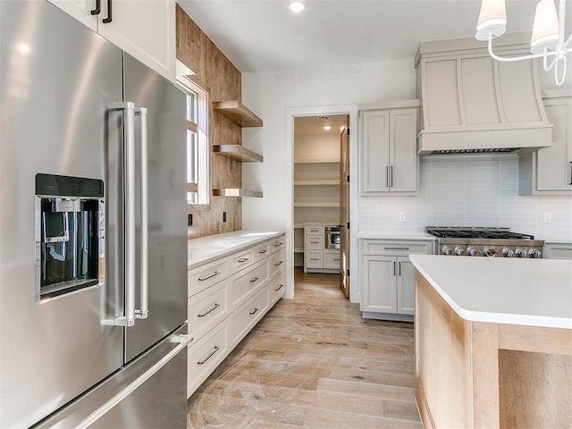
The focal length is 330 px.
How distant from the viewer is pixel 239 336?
2.63m

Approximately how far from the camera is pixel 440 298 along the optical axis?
136 centimetres

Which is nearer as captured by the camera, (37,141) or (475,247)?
(37,141)

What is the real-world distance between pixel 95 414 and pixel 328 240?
500 cm

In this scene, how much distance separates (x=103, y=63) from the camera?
37.1 inches

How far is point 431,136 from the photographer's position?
325cm

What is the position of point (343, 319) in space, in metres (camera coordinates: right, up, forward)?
(0.61, -1.11, 3.43)

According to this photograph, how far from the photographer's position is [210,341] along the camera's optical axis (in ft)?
6.94

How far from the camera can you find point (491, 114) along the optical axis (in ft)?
10.6

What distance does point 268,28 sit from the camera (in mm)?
3102

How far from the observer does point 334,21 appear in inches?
118

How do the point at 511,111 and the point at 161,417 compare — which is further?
the point at 511,111

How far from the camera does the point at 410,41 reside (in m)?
3.38

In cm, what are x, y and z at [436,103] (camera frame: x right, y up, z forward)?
(155, 115, 336)

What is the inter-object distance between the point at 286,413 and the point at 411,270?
2.00 m

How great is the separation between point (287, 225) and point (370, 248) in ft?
3.87

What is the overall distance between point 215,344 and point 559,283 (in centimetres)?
190

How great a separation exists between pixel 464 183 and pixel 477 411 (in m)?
3.15

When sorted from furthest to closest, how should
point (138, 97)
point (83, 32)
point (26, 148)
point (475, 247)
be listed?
point (475, 247)
point (138, 97)
point (83, 32)
point (26, 148)

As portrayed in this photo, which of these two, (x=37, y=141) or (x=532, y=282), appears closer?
(x=37, y=141)

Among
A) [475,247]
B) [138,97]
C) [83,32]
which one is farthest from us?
[475,247]

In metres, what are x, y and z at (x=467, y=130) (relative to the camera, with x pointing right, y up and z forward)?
(1.78, 0.82, 3.19)

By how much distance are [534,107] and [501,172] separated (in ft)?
2.30
